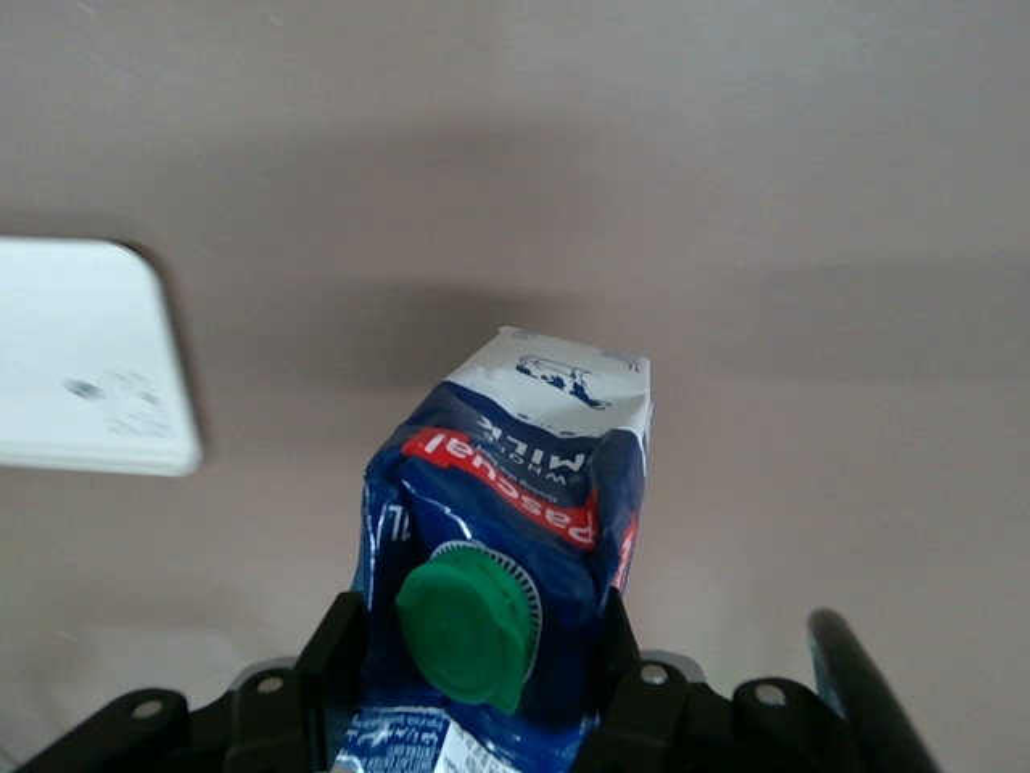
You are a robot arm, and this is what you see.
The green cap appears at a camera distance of 12.7 cm.
